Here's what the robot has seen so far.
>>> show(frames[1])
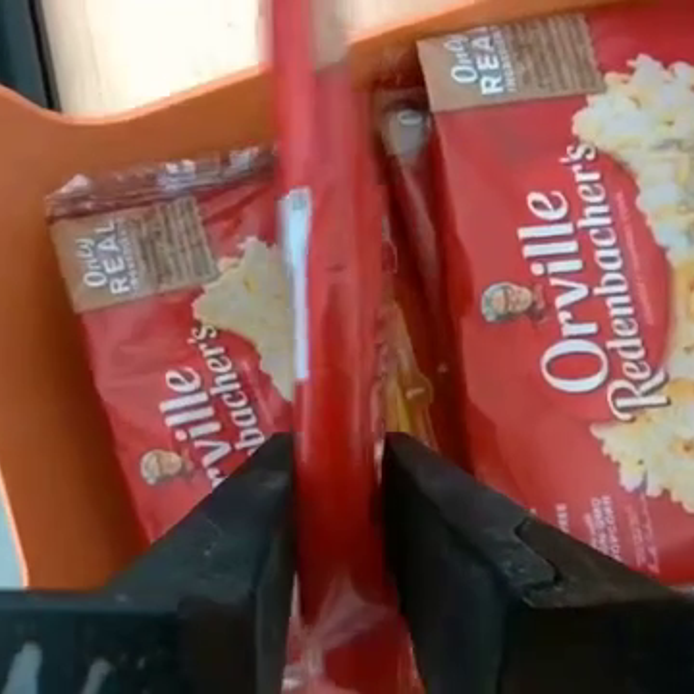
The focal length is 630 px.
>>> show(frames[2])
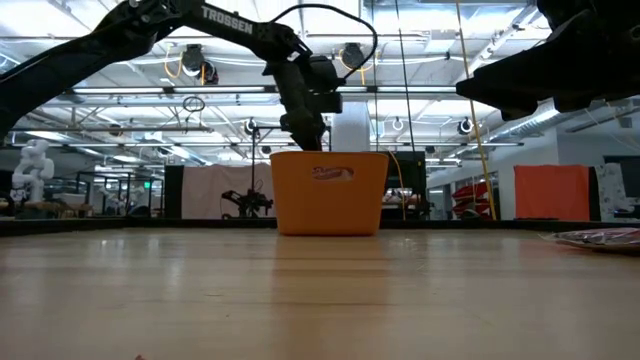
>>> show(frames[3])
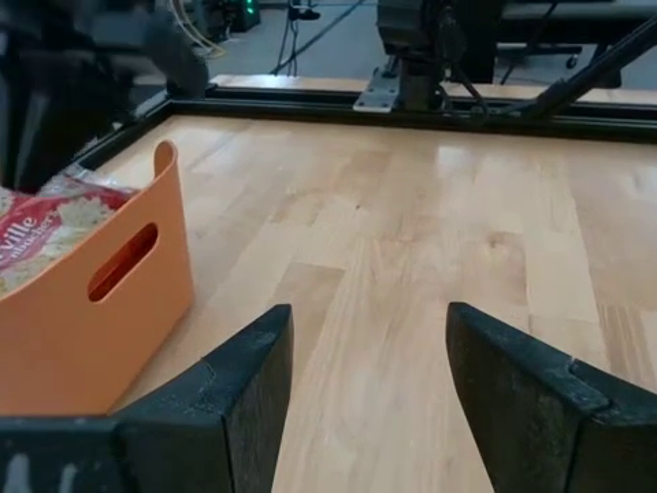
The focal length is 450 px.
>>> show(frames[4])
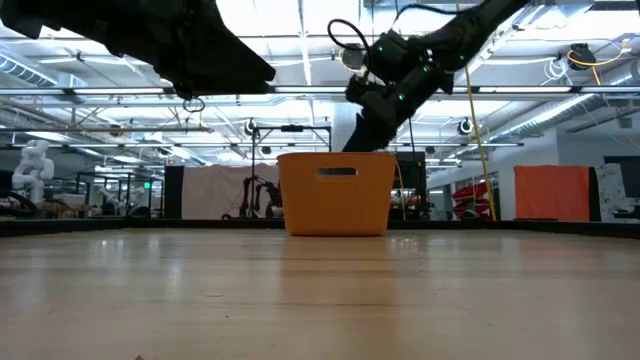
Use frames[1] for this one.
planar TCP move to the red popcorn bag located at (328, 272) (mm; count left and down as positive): [+5, -35]
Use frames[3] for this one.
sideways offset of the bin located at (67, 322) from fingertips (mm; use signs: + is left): +139
